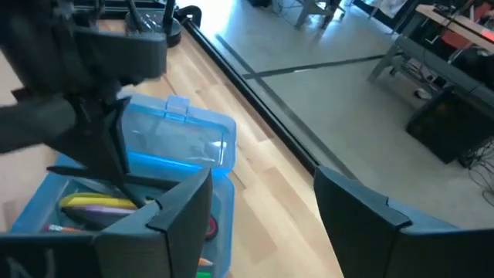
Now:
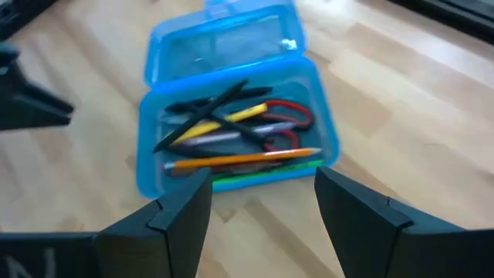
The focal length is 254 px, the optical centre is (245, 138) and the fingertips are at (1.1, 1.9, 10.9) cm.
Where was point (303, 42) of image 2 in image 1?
[231, 164]
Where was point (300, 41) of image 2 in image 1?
[229, 161]
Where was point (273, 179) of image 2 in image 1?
out of view
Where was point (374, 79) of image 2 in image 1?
[273, 217]
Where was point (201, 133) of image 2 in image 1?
[110, 203]
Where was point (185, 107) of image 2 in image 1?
[105, 173]
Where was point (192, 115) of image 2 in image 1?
[107, 183]
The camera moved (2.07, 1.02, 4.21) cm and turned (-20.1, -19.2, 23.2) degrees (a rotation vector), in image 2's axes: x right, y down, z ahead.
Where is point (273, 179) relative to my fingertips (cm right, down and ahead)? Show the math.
Same point in image 1: out of view, so can't triangulate
Depth by eye ≈ 24.4 cm
Right of the camera = (x − centre x) × depth / focal length = (273 − 245) × 24.4 / 254 = 2.7 cm
Down from the camera = (y − centre y) × depth / focal length = (179 − 138) × 24.4 / 254 = 3.9 cm
From the fingertips = (right, down, depth) − fingertips = (2.7, 3.9, 24.4) − (1.1, 1.9, 10.9) = (1.6, 2.0, 13.5) cm
If I closed now, would that point be between the fingertips? no
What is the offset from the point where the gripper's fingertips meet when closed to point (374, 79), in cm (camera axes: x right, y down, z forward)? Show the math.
Same point in image 1: (273, 217)
Lens distortion: small
With the camera's turn undone = (273, 217) rotated by (20.1, 19.2, -23.2) degrees = (375, 94)
Parallax in y = 94 − 79 = 15 px
Pixels from centre = 94 − 138 = -44 px
Depth = (focal length × move down − pixels from centre × move ahead) / parallax = (254 × 1.02 − (-44) × 4.21) / 15 = (259.08 − (-185.24)) / 15 = 444.32 / 15 = 29.6 cm
Right of the camera ≈ 15.2 cm
Down from the camera ≈ -6.9 cm
From the fingertips = (right, down, depth) − fingertips = (15.2, -6.9, 29.6) − (1.1, 1.9, 10.9) = (14.1, -8.8, 18.7) cm
If I closed now, would that point be between the fingertips? no
